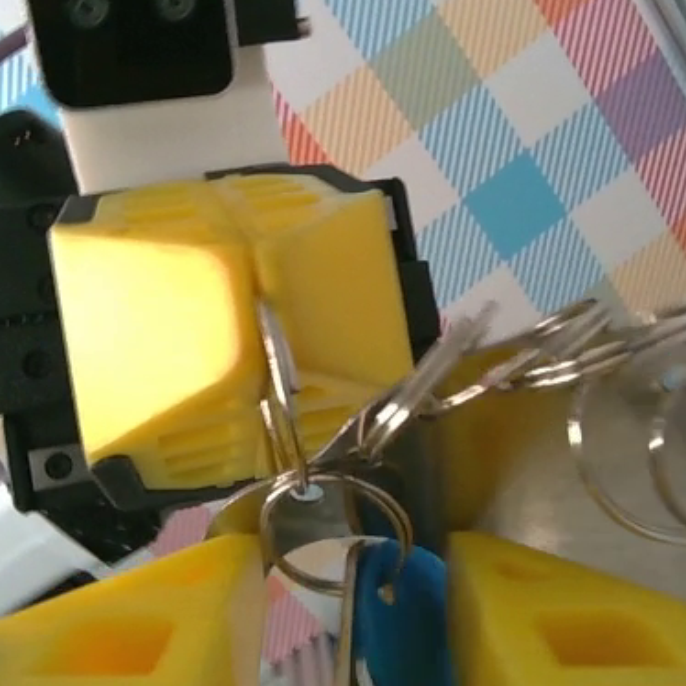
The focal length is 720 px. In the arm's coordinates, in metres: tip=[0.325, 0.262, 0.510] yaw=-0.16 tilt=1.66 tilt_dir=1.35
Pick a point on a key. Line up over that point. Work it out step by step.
Key: pixel (398, 637)
Going straight down, the gripper lands at: (351, 571)
Gap right in the image ≈ 0.002 m
Gap up in the image ≈ -0.004 m
Image right, in the arm's axes = (cos(yaw), sin(yaw)) = (cos(-0.16), sin(-0.16)) = (0.987, -0.159)
Image up, in the arm's axes = (-sin(yaw), cos(yaw)) = (0.159, 0.987)
Move = gap right × image right + gap up × image up = 0.002 × (0.987, -0.159) + (-0.004) × (0.159, 0.987) = (0.001, -0.004) m
New position = tip + move = (0.325, 0.262) + (0.001, -0.004) = (0.326, 0.258) m
Distance to move = √(0.001² + (-0.004)²) = 0.004 m
Already lined up (within 0.02 m)? 0.004 < 0.02, so yes
